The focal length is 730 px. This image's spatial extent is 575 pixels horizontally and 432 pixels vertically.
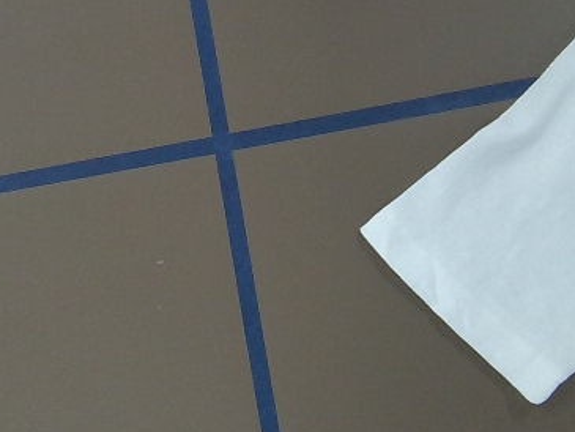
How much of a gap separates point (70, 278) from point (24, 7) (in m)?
0.16

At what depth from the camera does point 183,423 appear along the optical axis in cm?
40.5

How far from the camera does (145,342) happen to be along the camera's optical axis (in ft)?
1.34

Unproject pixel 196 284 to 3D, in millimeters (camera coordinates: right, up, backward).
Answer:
(-51, -39, -409)

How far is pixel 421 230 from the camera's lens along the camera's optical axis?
409 mm

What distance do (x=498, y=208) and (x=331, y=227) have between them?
0.09 meters

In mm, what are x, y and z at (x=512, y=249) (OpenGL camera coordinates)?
(122, -18, -409)

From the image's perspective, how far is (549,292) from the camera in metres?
0.41

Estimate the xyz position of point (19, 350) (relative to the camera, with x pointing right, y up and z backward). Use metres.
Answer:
(-0.152, -0.077, -0.407)

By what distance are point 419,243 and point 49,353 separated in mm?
216

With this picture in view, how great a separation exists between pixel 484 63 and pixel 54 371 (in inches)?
11.66

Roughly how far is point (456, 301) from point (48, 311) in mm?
227

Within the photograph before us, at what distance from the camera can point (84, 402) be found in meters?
0.41

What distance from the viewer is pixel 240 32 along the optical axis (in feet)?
1.37

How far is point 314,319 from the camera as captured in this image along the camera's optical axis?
0.41m

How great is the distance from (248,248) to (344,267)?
0.05 meters

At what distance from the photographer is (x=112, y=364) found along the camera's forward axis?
1.334ft

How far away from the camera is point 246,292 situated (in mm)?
409
